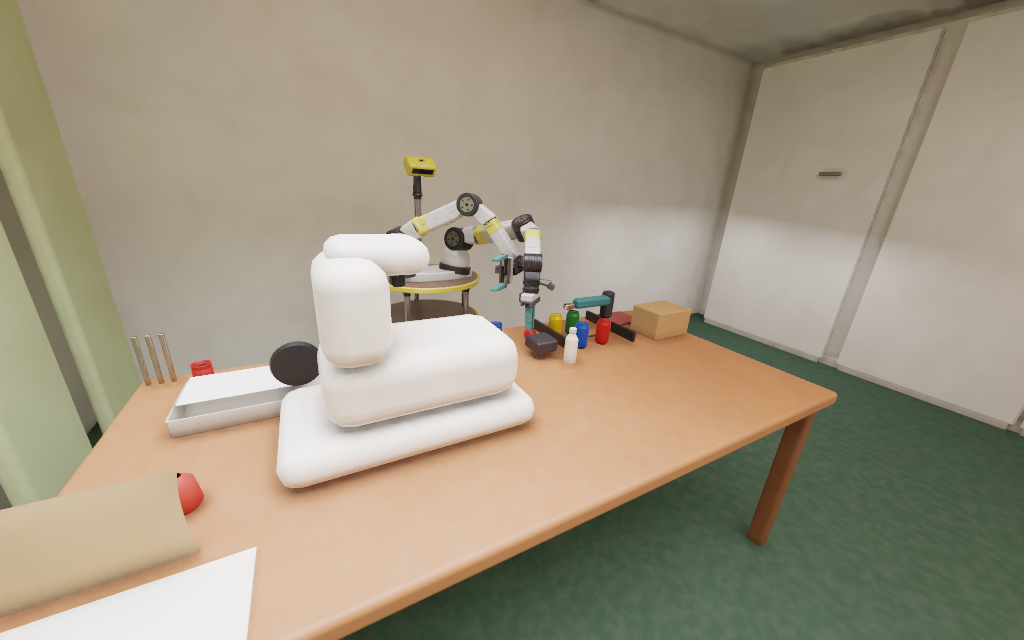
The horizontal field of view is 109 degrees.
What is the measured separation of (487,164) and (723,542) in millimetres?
2664

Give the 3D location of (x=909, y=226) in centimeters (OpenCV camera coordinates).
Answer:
(298.4, -70.2, 276.4)

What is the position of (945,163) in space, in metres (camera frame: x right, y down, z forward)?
(3.032, -1.095, 2.575)

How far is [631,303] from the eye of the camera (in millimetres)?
4030

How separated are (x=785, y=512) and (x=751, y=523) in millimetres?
319

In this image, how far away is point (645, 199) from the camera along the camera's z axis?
11.947 ft

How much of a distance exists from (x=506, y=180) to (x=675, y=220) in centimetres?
208.4

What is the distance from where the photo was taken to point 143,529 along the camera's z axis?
576mm

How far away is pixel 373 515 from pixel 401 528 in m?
0.068

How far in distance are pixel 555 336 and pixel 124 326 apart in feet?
7.962

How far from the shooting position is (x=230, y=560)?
0.623 meters

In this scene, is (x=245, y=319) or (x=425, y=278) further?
(x=245, y=319)

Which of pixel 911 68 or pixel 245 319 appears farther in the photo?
pixel 911 68

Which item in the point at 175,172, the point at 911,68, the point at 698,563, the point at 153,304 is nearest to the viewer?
the point at 698,563

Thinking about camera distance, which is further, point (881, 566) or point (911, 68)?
point (911, 68)

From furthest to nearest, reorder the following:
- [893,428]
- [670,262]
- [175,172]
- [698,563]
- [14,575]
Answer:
[670,262] > [893,428] > [175,172] > [698,563] > [14,575]

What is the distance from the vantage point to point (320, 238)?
7.871 feet

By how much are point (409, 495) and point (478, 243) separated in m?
1.320

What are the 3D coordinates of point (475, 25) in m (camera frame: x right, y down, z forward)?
(-0.241, -1.947, 2.433)

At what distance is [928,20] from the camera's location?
2736 millimetres

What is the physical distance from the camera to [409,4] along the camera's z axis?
2227 mm

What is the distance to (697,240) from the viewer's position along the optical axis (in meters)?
4.223

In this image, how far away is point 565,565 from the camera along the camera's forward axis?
1424 mm
